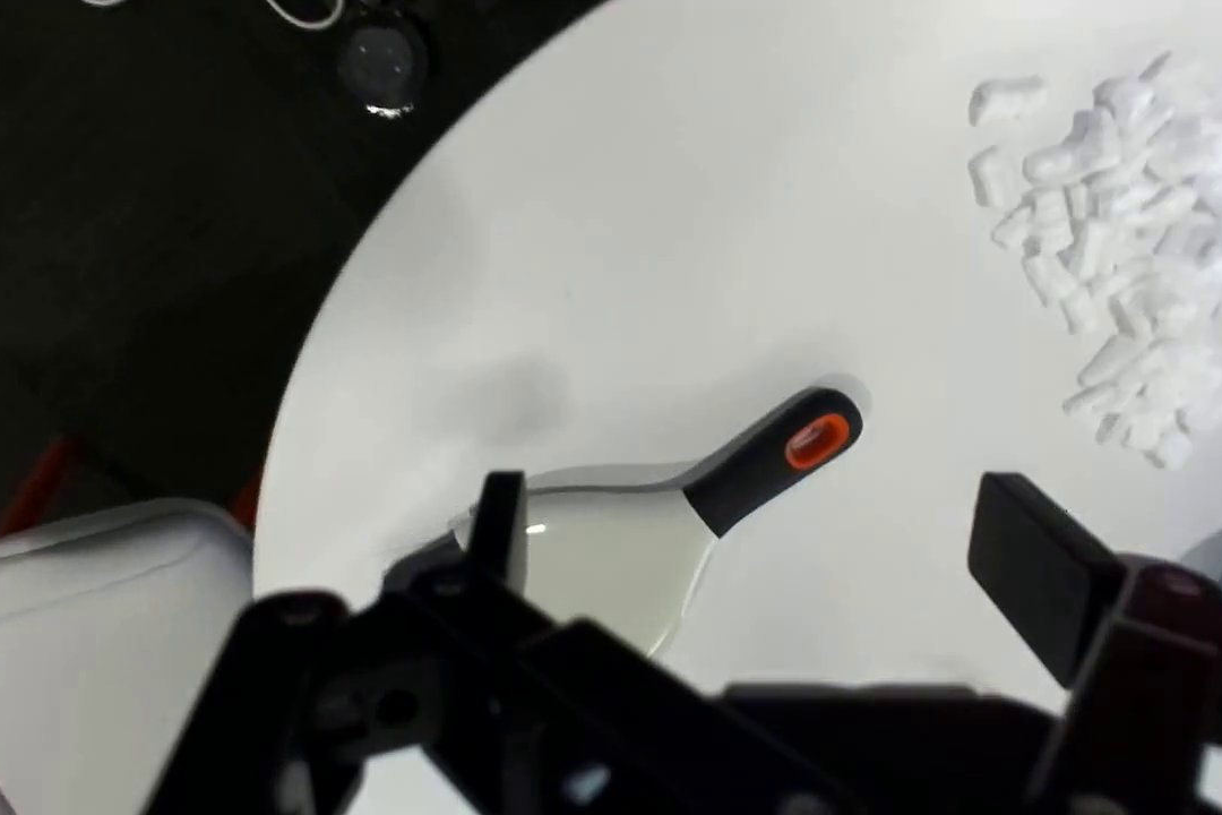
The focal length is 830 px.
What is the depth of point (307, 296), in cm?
121.2
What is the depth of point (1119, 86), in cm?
39.8
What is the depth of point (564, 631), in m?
0.097
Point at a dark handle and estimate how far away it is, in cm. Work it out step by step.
Location: (808, 431)
Endpoints: (697, 513), (851, 400)
Size in pixels = √((851 − 697)² + (513 − 400)²) = 191 px
Actual size ≈ 10.0 cm
Depth = focal length × actual size ÷ size in pixels = 830 × 10.0 ÷ 191 = 43.5 cm
